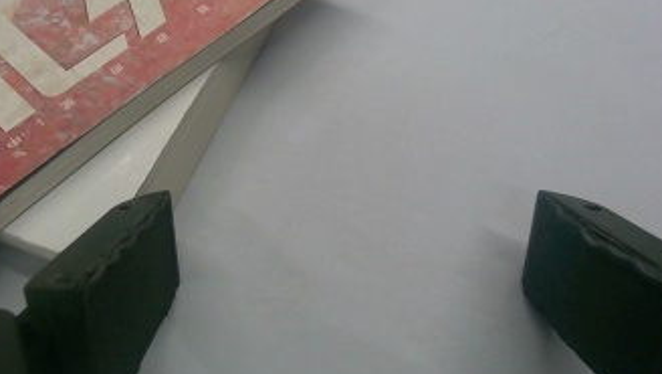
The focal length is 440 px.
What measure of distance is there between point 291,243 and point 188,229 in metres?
0.026

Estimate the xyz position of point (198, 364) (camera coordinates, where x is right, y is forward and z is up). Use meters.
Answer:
(-0.028, 0.092, -0.038)

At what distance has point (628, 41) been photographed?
14.1 cm

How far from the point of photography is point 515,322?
9.9cm

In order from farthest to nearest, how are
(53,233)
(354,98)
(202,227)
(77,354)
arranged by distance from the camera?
(354,98)
(202,227)
(53,233)
(77,354)

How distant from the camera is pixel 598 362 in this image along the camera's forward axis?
0.072 meters

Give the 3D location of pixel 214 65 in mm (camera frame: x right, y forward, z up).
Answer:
(-29, 108, 30)

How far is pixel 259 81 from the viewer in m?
0.129

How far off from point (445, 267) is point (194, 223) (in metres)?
0.061

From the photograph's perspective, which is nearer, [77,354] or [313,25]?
[77,354]

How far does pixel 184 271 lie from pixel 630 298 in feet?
0.283

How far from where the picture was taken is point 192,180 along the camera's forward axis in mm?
113

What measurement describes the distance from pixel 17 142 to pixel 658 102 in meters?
0.166

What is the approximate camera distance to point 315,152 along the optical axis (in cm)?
11.8

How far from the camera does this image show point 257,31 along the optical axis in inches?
4.52

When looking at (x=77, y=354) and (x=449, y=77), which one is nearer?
(x=77, y=354)

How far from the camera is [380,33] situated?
14.0 centimetres

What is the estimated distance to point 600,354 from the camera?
0.072 m

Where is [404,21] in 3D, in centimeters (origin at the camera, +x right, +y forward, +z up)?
(2.4, 14.3, 5.3)

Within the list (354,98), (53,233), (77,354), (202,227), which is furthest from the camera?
(354,98)

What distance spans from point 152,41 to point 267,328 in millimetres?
72

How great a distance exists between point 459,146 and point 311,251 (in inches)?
1.96
